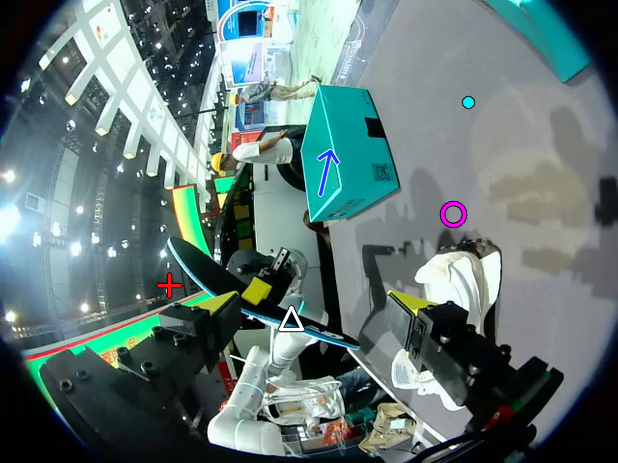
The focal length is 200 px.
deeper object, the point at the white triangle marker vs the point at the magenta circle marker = The point at the magenta circle marker
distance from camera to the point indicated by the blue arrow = 80 centimetres
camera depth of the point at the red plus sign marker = 537 centimetres
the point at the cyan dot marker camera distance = 19 centimetres
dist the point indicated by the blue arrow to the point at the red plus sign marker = 709 centimetres
